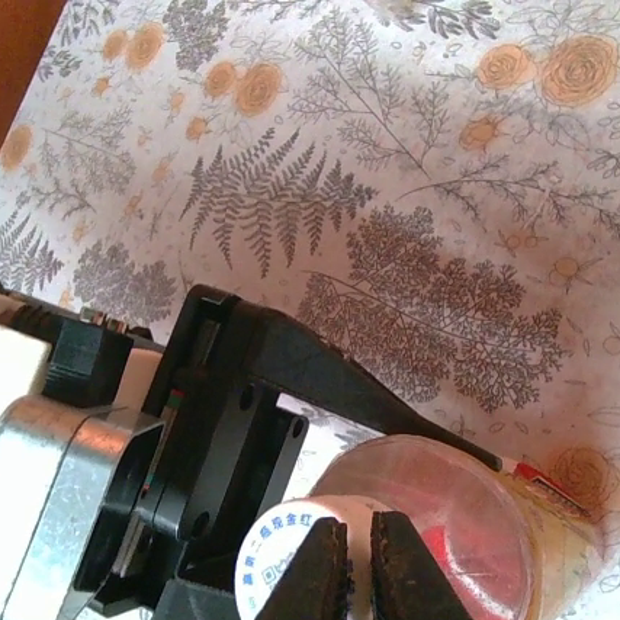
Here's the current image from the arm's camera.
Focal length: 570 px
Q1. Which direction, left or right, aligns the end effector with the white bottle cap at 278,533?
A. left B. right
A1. A

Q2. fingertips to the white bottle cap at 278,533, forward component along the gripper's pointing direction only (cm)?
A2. 0.5 centimetres

